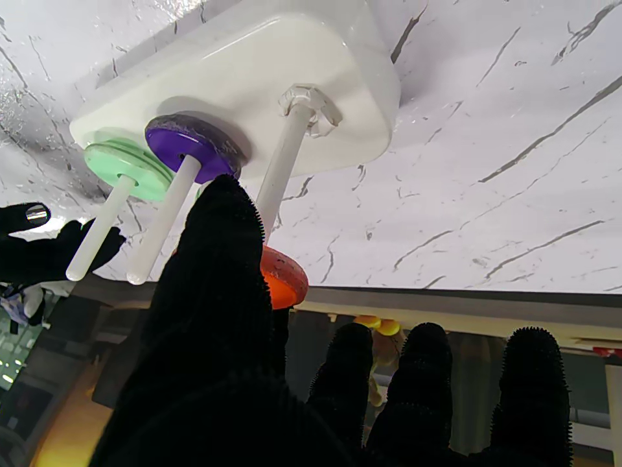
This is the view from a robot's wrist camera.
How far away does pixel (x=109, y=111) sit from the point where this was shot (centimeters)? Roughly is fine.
21 cm
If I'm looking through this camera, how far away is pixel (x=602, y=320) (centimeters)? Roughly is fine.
48 cm
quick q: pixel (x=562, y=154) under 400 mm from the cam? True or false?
true
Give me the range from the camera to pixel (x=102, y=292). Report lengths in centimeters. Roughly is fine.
119 cm
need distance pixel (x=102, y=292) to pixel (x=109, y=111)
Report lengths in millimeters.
1165 mm
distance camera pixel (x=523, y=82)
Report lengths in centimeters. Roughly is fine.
16 cm
